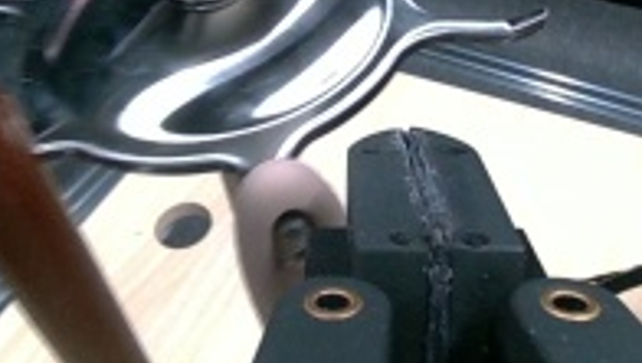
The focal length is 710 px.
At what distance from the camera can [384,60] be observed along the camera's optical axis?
14.1cm

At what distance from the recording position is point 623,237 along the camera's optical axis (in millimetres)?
565

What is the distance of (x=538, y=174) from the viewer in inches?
24.18

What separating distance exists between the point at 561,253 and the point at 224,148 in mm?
481

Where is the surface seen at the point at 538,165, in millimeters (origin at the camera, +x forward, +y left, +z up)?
(621, -192, 15)

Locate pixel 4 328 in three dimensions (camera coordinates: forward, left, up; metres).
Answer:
(0.574, 0.249, -0.116)

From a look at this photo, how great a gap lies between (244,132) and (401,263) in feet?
0.199

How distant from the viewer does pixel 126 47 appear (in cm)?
14.2

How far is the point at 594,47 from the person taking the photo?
63.89 inches

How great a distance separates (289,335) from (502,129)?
24.15 inches

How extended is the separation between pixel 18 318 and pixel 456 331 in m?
0.565

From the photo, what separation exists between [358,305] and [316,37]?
8.1 cm

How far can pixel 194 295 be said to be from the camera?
0.576 metres

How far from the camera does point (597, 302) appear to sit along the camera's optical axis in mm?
73

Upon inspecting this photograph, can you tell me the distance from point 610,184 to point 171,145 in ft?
1.774

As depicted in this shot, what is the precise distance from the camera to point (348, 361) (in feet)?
0.211

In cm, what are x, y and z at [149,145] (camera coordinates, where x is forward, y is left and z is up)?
(13.4, 3.2, 0.7)

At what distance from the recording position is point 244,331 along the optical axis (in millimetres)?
550
